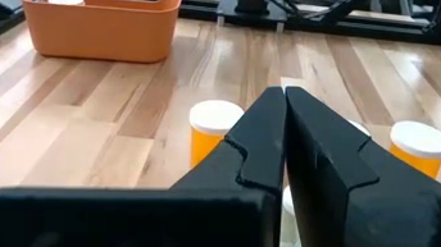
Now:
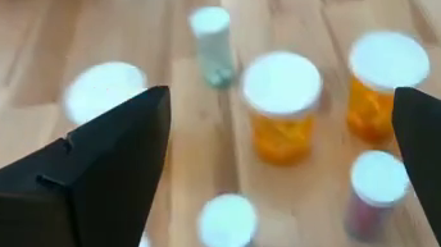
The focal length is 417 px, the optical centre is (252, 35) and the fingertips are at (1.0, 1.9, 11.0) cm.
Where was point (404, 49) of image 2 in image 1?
[433, 133]
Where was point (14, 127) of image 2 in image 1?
[119, 147]
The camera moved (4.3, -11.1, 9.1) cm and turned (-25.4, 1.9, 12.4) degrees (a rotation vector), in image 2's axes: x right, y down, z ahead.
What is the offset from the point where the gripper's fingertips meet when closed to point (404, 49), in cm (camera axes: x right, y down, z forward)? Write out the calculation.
In image 1: (433, 133)
Lens distortion: small
Without the rotation = (433, 133) rotated by (25.4, -1.9, -12.4) degrees = (416, -94)
Parallax in y = -94 - 49 = -143 px
Pixels from centre = -94 - 35 = -129 px
Depth = (focal length * move down - pixels from centre * move ahead) / parallax = (417 * (-11.1) - (-129) * 9.1) / (-143) = (-4628.7 - (-1173.9)) / (-143) = -3454.8 / (-143) = 24.2 cm
Right of the camera = (x - centre x) * depth / focal length = (404 - 252) * 24.2 / 417 = 8.8 cm
Down from the camera = (y - centre y) * depth / focal length = (49 - 35) * 24.2 / 417 = 0.8 cm
From the fingertips = (right, down, depth) - fingertips = (8.8, 0.8, 24.2) - (1.0, 1.9, 11.0) = (7.8, -1.1, 13.2) cm
Between the fingers? no
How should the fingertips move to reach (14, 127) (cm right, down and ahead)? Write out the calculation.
In image 1: (119, 147)
Lens distortion: small
Without the rotation = (119, 147) rotated by (25.4, -1.9, -12.4) degrees = (115, -13)
Parallax in y = -13 - 127 = -140 px
Pixels from centre = -13 - 35 = -48 px
Depth = (focal length * move down - pixels from centre * move ahead) / parallax = (417 * (-11.1) - (-48) * 9.1) / (-140) = (-4628.7 - (-436.8)) / (-140) = -4191.9 / (-140) = 29.9 cm
Right of the camera: about -17.2 cm
Down from the camera: about 6.7 cm
From the fingertips = (right, down, depth) - fingertips = (-17.2, 6.7, 29.9) - (1.0, 1.9, 11.0) = (-18.2, 4.8, 18.9) cm
Between the fingers? no
